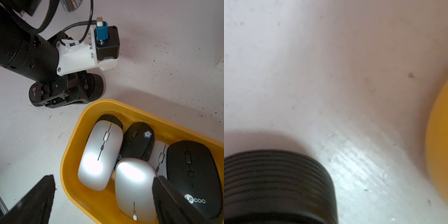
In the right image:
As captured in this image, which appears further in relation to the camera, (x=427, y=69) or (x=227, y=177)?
(x=427, y=69)

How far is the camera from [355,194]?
109mm

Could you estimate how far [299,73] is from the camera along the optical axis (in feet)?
0.283

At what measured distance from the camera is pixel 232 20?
0.074 meters

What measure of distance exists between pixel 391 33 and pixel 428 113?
0.035 meters

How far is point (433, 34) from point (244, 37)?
0.069 meters

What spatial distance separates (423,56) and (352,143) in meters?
0.040

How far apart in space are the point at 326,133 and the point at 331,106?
0.011 meters

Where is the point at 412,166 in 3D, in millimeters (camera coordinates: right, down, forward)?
(32, 23, 113)

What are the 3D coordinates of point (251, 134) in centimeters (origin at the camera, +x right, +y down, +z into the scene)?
(-3.5, 0.9, 8.7)

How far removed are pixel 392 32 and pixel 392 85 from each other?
0.019 metres

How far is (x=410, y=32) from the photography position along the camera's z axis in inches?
3.74

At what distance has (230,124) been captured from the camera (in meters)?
0.083

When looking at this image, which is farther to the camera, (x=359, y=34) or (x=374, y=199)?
(x=374, y=199)

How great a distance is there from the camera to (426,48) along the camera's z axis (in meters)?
0.098

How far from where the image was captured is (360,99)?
9.6 centimetres

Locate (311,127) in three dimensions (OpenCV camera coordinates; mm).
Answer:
(-11, 6, 94)

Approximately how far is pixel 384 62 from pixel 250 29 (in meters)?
0.052

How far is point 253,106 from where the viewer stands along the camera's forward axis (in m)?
0.084

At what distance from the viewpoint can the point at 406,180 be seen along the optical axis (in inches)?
4.49

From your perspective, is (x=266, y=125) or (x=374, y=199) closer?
(x=266, y=125)
